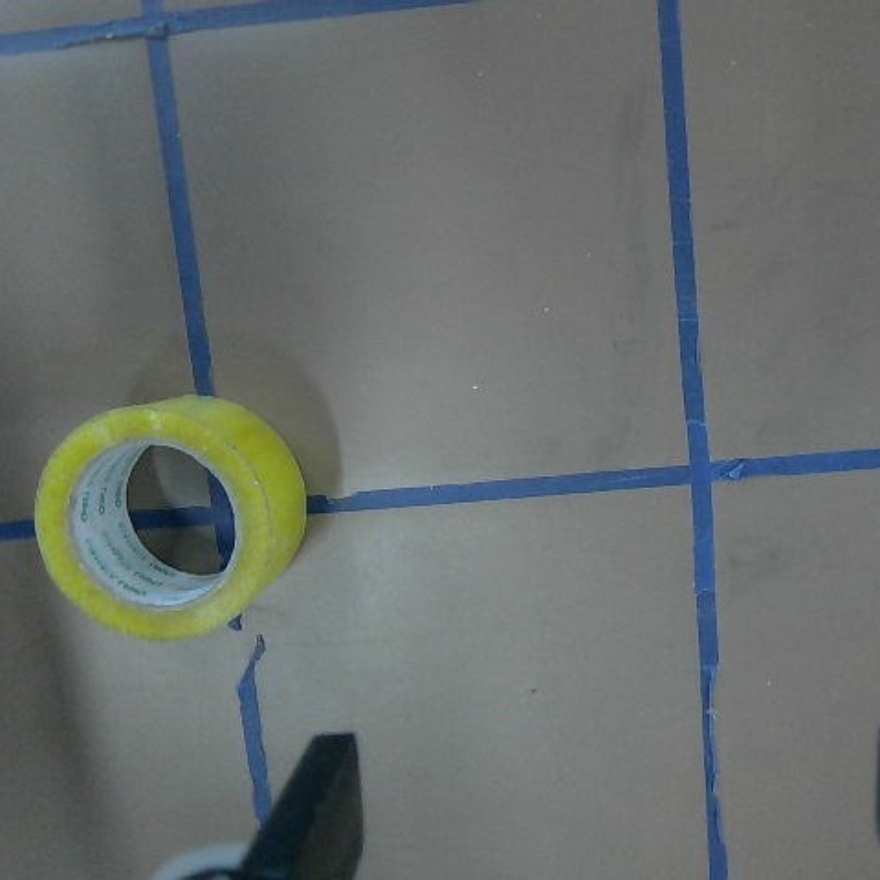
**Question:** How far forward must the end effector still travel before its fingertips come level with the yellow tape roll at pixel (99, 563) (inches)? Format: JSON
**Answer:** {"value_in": 9.8}

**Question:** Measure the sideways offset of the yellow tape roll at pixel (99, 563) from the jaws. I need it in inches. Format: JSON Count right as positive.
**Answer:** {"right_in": -9.0}

